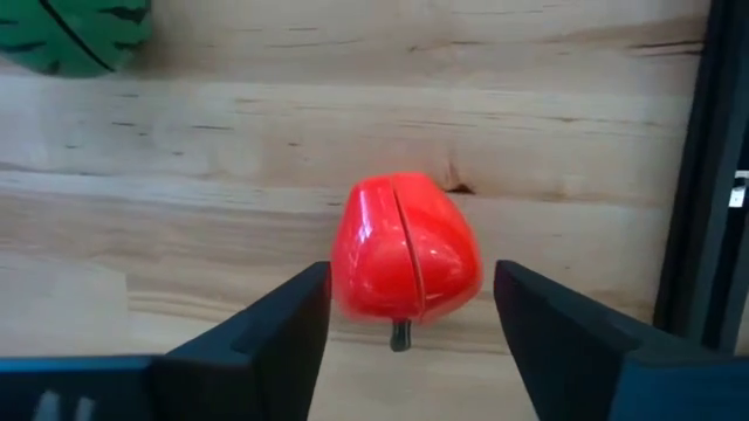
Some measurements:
tool tip to the red toy fruit at (407,262) = 1.1 cm
